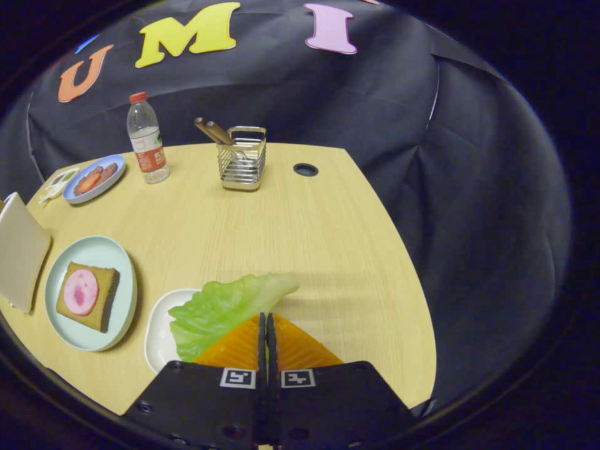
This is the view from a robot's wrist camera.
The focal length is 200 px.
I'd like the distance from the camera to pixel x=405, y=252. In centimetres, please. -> Estimated at 31 centimetres.
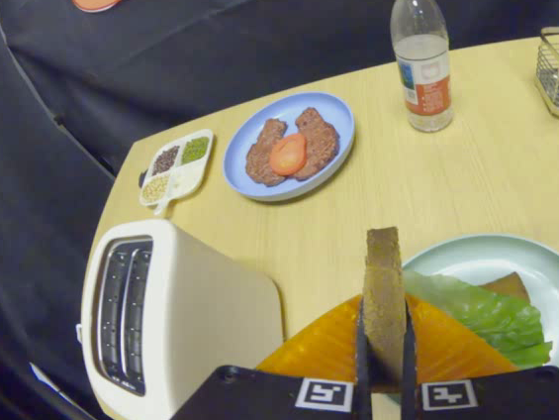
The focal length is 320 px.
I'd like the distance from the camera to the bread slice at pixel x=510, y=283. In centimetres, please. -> Estimated at 21 centimetres.
